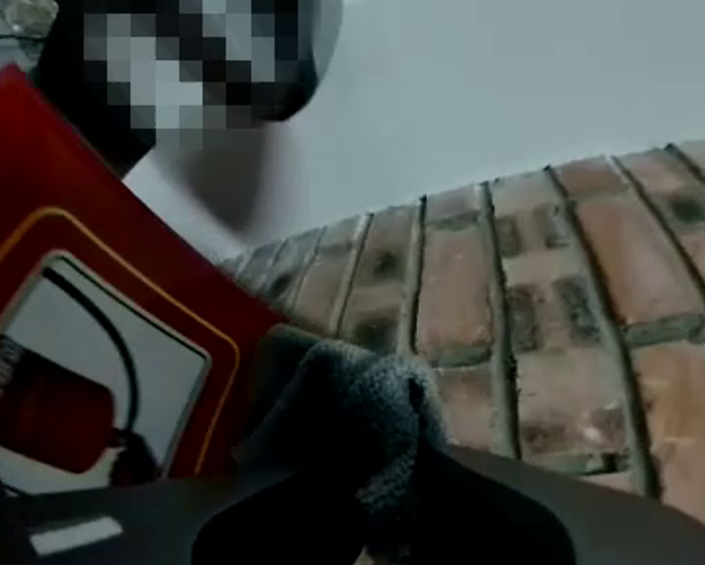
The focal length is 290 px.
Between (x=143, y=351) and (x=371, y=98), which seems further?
(x=371, y=98)

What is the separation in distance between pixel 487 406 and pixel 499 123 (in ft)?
0.733

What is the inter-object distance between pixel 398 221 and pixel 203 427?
0.236 meters

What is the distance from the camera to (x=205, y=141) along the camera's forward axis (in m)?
0.304

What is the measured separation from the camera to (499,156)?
232 mm

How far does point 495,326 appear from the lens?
0.155 metres

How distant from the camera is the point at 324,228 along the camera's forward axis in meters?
0.342

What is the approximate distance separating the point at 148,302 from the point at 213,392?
37 mm

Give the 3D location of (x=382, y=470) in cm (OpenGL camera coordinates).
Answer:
(0.8, -6.1, -8.4)

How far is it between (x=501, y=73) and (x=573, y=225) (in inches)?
5.30

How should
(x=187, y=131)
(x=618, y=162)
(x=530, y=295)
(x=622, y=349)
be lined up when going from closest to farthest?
(x=622, y=349), (x=530, y=295), (x=618, y=162), (x=187, y=131)

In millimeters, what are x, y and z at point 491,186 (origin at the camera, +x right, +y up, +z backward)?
(124, 90, -242)

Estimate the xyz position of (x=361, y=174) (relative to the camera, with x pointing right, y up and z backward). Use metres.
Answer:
(0.007, 0.108, -0.287)

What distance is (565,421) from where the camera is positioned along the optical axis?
0.340ft

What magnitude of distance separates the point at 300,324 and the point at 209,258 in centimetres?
28.8

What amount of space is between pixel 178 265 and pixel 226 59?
6.6 centimetres

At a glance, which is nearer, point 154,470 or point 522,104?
point 154,470

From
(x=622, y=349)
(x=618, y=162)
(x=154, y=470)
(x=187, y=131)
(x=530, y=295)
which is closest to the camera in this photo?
(x=154, y=470)

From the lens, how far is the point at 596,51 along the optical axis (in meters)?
0.148

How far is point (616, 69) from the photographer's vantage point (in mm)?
148

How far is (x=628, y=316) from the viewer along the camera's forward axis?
4.47 inches

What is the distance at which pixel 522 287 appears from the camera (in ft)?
0.529
